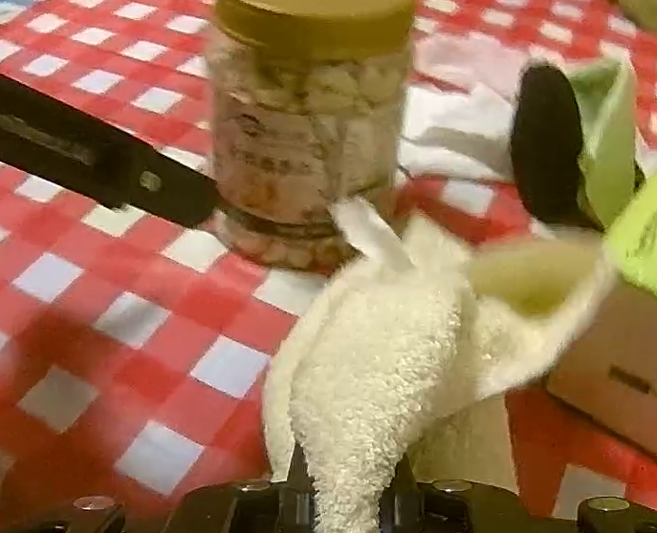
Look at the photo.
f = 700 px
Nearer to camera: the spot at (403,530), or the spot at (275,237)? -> the spot at (403,530)
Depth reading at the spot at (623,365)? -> 25.6 cm
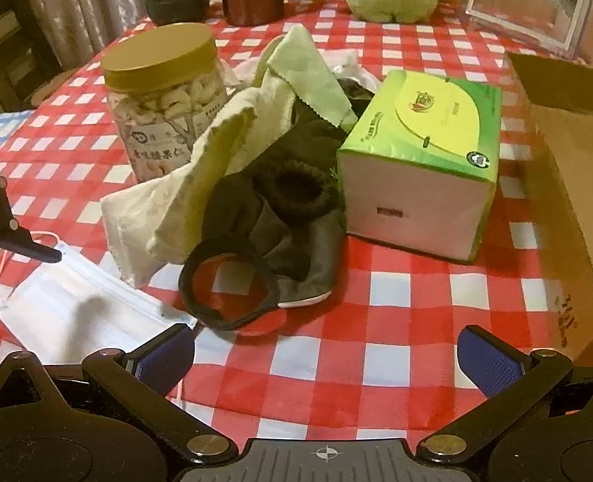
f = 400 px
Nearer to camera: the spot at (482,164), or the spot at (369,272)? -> the spot at (482,164)
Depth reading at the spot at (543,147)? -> 25.1 cm
